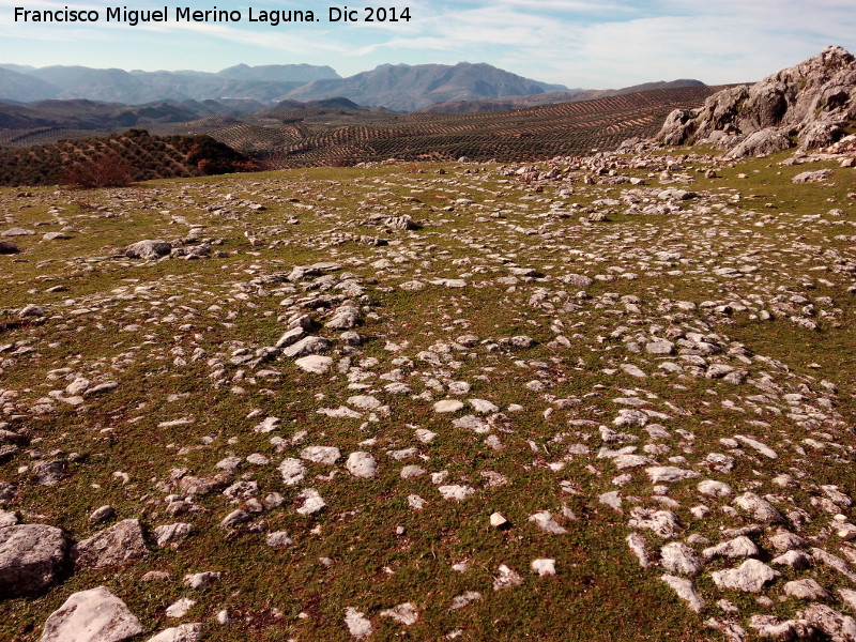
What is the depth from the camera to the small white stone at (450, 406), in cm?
597.3
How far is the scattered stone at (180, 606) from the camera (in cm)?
344.1
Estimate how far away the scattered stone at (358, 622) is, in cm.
333.4
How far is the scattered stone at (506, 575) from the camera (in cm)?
365.4
